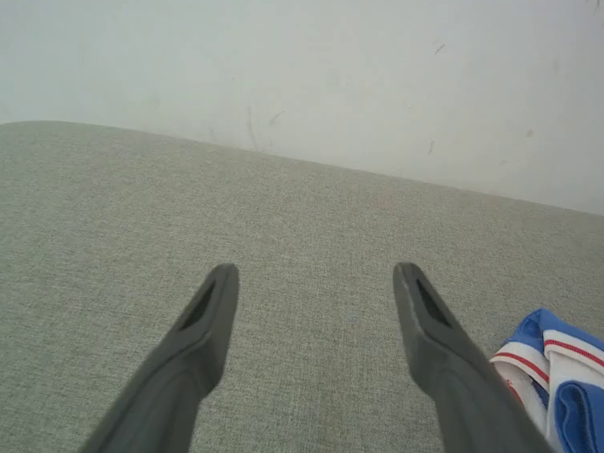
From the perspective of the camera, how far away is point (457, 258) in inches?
11.93

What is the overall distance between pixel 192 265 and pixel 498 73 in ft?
1.454

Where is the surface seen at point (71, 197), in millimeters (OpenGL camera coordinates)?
(-187, 24, -331)

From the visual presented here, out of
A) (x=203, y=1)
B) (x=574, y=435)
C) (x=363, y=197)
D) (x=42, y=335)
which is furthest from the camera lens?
(x=203, y=1)

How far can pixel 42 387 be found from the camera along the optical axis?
19.8cm

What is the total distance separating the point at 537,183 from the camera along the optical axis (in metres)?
0.557

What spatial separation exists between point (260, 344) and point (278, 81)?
1.349 ft

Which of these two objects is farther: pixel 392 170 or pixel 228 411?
pixel 392 170

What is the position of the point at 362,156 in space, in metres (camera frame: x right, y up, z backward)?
(0.090, 0.105, -0.582)

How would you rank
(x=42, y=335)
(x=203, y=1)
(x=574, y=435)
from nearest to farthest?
(x=574, y=435) → (x=42, y=335) → (x=203, y=1)

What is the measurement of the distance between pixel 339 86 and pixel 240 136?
16.9 cm

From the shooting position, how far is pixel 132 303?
0.241 meters

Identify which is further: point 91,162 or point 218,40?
point 218,40

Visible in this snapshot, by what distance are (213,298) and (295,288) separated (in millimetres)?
173

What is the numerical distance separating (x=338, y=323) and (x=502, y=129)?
1.391 ft

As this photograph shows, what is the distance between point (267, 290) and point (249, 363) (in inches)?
2.12

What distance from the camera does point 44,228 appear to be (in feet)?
0.965

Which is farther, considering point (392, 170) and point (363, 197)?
point (392, 170)

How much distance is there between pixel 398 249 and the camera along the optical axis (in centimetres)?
30.6

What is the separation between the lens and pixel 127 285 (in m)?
0.253

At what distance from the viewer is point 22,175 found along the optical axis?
1.170 feet

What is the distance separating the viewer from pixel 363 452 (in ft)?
0.602

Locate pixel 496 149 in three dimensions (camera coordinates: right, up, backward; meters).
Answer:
(0.276, 0.110, -0.537)
